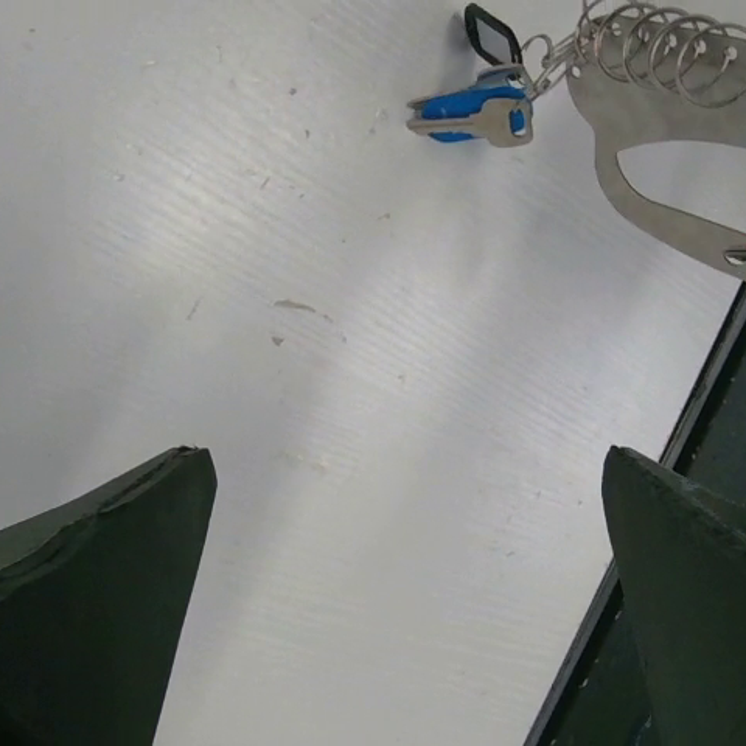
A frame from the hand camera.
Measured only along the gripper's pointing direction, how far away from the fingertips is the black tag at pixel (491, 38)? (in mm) ~228 mm.
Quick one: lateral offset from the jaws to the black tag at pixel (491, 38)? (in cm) 3.6 cm right.
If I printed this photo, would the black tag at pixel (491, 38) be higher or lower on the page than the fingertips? Higher.
